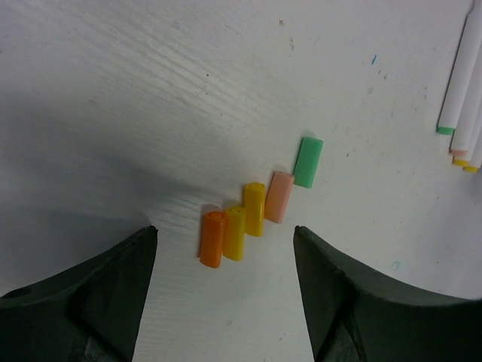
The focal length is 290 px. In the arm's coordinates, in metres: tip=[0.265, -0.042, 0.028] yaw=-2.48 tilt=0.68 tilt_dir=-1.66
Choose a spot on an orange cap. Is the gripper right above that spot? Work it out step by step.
Orange cap: at (213, 220)
Where the gripper would land: (219, 221)
Offset right in the image: about -0.002 m
Offset up in the image: about 0.000 m
Image right, in the arm's axes = (cos(yaw), sin(yaw)) = (cos(-2.48), sin(-2.48)) = (-0.789, -0.614)
Image up, in the arm's axes = (-sin(yaw), cos(yaw)) = (0.614, -0.789)
Move = offset right * image right + offset up * image up = -0.002 * (-0.789, -0.614) + 0.000 * (0.614, -0.789) = (0.002, 0.001) m
New position = tip + move = (0.265, -0.042) + (0.002, 0.001) = (0.267, -0.041) m
Length of the move = sqrt(0.002^2 + 0.001^2) = 0.002 m
Lined up (within 0.02 m)? 0.002 < 0.02, so yes
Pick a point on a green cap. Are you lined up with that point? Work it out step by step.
Green cap: at (310, 148)
Where the gripper would land: (219, 221)
Offset right in the image: about 0.063 m
Offset up in the image: about 0.032 m
Image right, in the arm's axes = (cos(yaw), sin(yaw)) = (cos(-2.48), sin(-2.48)) = (-0.789, -0.614)
Image up, in the arm's axes = (-sin(yaw), cos(yaw)) = (0.614, -0.789)
Move = offset right * image right + offset up * image up = 0.063 * (-0.789, -0.614) + 0.032 * (0.614, -0.789) = (-0.030, -0.064) m
New position = tip + move = (0.265, -0.042) + (-0.030, -0.064) = (0.235, -0.106) m
Length of the move = sqrt((-0.030)^2 + (-0.064)^2) = 0.071 m
Lined up (within 0.02 m)? 0.071 >= 0.02, so no
